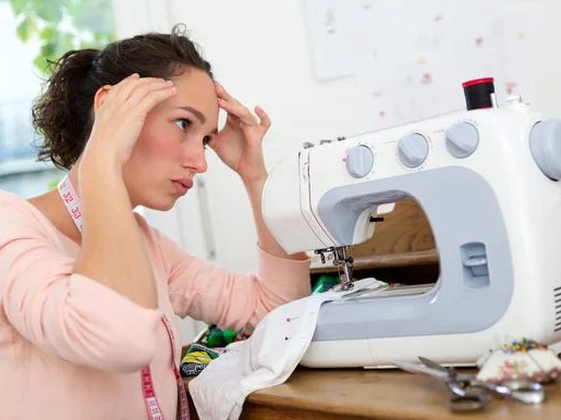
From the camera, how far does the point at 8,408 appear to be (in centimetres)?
119

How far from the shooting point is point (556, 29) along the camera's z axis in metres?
1.77

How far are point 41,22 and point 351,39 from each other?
3.66 ft

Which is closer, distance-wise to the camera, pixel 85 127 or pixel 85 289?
pixel 85 289

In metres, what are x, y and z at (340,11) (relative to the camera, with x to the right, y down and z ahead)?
(0.17, -0.56, 2.09)

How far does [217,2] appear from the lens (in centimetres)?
231

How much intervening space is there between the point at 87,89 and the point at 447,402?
2.97 ft

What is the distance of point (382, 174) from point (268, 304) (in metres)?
0.52

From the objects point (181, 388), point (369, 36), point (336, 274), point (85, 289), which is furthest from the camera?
point (369, 36)

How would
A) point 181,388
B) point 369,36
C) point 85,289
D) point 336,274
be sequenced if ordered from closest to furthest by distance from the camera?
point 85,289
point 181,388
point 336,274
point 369,36

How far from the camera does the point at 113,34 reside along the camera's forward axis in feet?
8.15

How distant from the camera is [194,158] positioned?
135cm

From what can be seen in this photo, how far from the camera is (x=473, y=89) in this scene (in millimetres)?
1134

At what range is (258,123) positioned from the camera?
1.62 m

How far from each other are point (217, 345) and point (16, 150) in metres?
1.29

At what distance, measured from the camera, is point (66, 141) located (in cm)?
148

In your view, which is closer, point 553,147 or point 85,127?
point 553,147

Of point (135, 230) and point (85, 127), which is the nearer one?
point (135, 230)

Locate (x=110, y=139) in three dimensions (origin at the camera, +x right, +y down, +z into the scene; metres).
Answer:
(-0.26, -0.11, 1.13)

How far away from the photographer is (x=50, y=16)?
253 cm

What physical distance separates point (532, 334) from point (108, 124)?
0.70 m

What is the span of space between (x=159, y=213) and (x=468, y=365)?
57.2 inches

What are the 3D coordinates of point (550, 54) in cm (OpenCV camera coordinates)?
(65, -37, 177)
